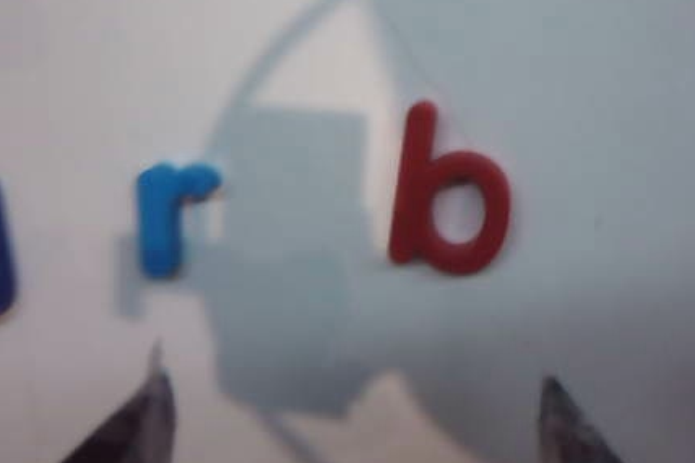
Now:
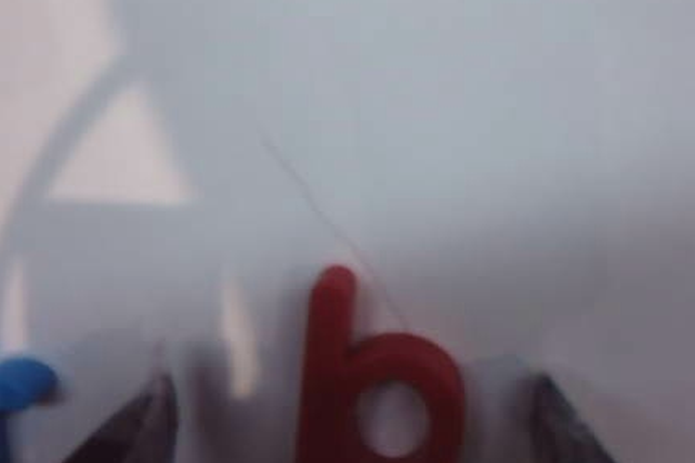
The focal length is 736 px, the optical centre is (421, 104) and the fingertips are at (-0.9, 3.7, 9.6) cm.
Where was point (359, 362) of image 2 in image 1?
[436, 166]
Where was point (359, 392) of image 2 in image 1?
[436, 190]
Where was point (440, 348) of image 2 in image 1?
[494, 162]
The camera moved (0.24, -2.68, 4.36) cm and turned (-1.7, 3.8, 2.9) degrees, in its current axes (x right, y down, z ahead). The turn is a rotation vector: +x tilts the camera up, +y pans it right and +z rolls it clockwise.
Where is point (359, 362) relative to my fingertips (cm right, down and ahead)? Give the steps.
Same point in image 1: (436, 166)
Lens distortion: small
Without the rotation = (436, 166) rotated by (1.7, -3.8, -2.9) degrees = (390, 144)
Parallax in y = 144 - 362 = -218 px
Pixels from centre = 144 - 104 = 40 px
Depth = (focal length * move down - pixels from centre * move ahead) / parallax = (736 * (-2.68) - 40 * 4.36) / (-218) = (-1972.48 - 174.4) / (-218) = -2146.88 / (-218) = 9.8 cm
Right of the camera = (x - centre x) * depth / focal length = (359 - 421) * 9.8 / 736 = -0.8 cm
Down from the camera = (y - centre y) * depth / focal length = (362 - 104) * 9.8 / 736 = 3.4 cm
From the fingertips = (right, down, depth) - fingertips = (-0.8, 3.4, 9.8) - (-0.9, 3.7, 9.6) = (0.1, -0.3, 0.2) cm
Between the fingers? yes
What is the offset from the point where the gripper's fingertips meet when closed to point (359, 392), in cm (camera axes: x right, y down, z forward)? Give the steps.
Same point in image 1: (436, 190)
Lens distortion: small
Without the rotation = (436, 190) rotated by (1.7, -3.8, -2.9) degrees = (391, 168)
Parallax in y = 168 - 392 = -224 px
Pixels from centre = 168 - 104 = 64 px
Depth = (focal length * move down - pixels from centre * move ahead) / parallax = (736 * (-2.68) - 64 * 4.36) / (-224) = (-1972.48 - 279.04) / (-224) = -2251.52 / (-224) = 10.1 cm
Right of the camera = (x - centre x) * depth / focal length = (359 - 421) * 10.1 / 736 = -0.9 cm
Down from the camera = (y - centre y) * depth / focal length = (392 - 104) * 10.1 / 736 = 4.0 cm
From the fingertips = (right, down, depth) - fingertips = (-0.9, 4.0, 10.1) - (-0.9, 3.7, 9.6) = (0.0, 0.3, 0.5) cm
Between the fingers? yes
